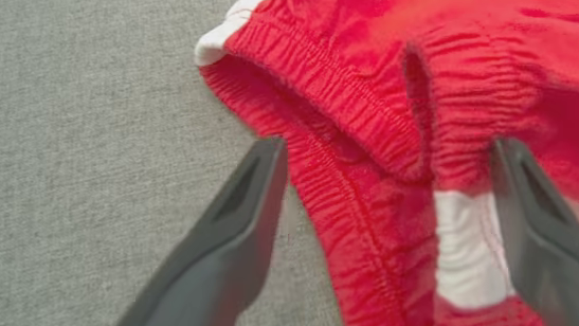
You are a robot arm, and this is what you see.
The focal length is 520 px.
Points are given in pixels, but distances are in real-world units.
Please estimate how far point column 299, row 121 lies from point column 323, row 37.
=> 3.1 cm
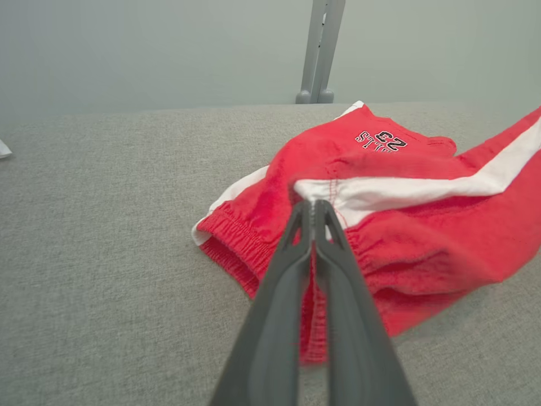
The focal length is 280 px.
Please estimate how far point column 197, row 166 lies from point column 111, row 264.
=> 11.5 cm
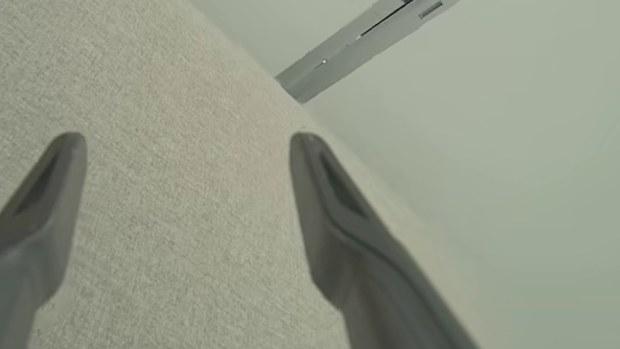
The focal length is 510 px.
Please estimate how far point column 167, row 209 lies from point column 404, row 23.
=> 64.4 cm
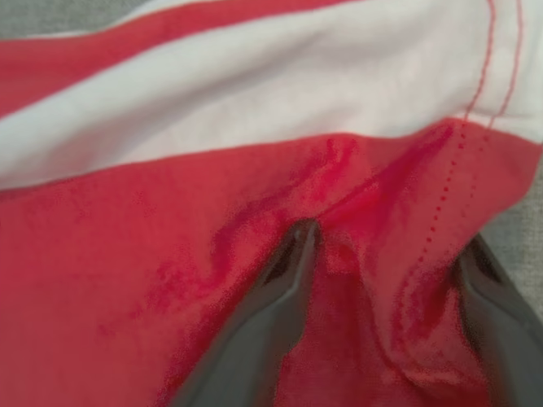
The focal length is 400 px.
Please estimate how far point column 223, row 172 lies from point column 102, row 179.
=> 3.3 cm
